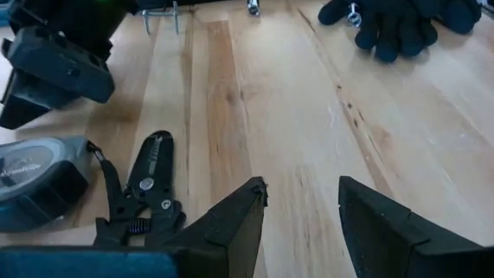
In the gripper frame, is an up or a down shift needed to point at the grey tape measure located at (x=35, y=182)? Down.
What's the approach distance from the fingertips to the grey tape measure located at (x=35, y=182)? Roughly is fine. 4 cm.
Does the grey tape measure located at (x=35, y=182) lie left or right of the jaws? Left.
